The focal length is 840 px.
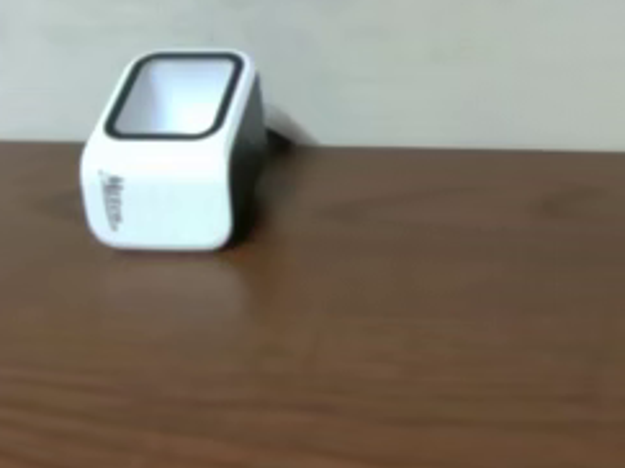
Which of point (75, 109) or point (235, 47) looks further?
point (75, 109)

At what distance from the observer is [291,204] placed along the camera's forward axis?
553mm

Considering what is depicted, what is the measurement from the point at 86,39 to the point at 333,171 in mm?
204

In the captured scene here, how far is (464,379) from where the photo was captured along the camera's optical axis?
374mm

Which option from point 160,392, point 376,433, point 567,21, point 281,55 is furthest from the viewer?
point 281,55

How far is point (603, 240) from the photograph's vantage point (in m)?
0.470

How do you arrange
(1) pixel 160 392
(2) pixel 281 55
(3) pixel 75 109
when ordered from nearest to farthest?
(1) pixel 160 392, (2) pixel 281 55, (3) pixel 75 109

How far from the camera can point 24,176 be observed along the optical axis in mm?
637

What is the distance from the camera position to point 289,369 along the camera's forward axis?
0.398m

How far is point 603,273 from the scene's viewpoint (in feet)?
1.441

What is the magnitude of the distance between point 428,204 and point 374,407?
19.9 centimetres

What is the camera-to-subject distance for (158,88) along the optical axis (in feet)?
1.744

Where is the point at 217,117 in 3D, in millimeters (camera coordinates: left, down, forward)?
(52, -67, 501)

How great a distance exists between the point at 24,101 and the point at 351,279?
1.120ft

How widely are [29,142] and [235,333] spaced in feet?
1.115

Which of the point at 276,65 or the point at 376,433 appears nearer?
the point at 376,433

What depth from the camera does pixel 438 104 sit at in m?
0.593

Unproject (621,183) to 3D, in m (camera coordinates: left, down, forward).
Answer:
(-0.205, -0.034, 0.532)

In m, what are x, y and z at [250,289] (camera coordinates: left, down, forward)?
(0.032, 0.031, 0.467)

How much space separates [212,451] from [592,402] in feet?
0.538

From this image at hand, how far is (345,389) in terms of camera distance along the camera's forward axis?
37.9 cm

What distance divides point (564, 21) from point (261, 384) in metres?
0.321

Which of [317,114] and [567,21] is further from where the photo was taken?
[317,114]
